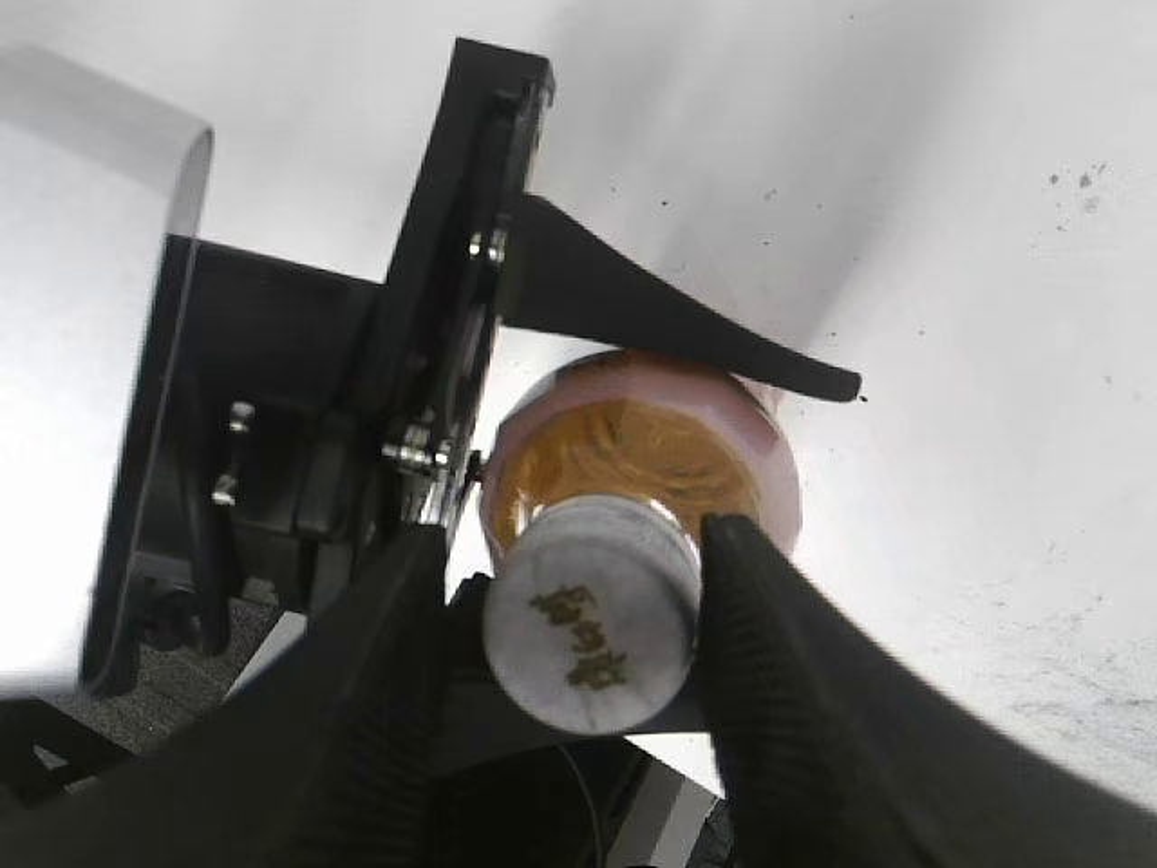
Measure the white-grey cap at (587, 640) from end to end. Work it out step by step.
Real size ≈ 3.1 cm
Opposite edges: (577, 733), (604, 496)
Apparent size = √((604 − 577)² + (733 − 496)²) = 239 px
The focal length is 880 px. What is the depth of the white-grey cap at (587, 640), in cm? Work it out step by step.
Depth = focal length × real size / apparent size = 880 × 3.1 / 239 = 11.4 cm
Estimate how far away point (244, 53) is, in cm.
34.1
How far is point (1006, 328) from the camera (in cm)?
30.5
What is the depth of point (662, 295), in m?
0.157
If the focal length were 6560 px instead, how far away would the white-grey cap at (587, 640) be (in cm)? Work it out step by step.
Depth = focal length × real size / apparent size = 6560 × 3.1 / 239 = 85.1 cm
